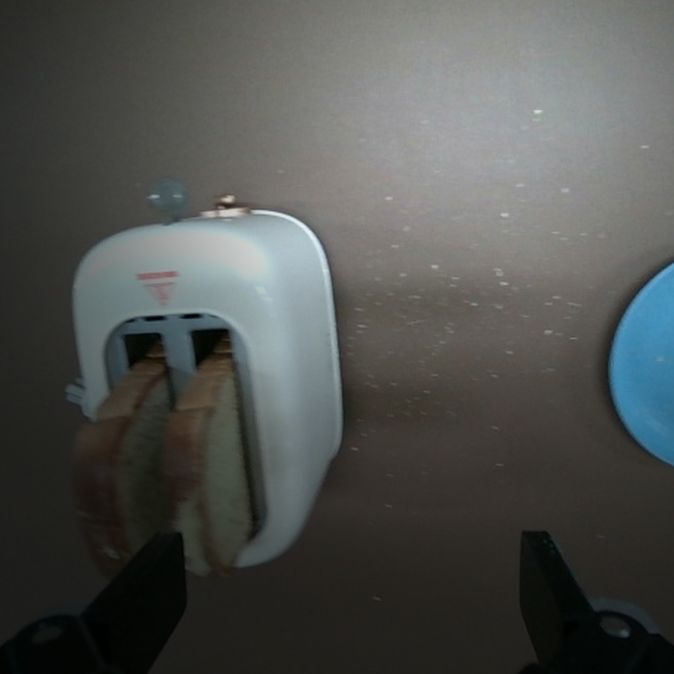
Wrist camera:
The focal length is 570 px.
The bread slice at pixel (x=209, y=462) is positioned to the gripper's left.
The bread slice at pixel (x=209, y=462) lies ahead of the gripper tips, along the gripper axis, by 11.7 cm.
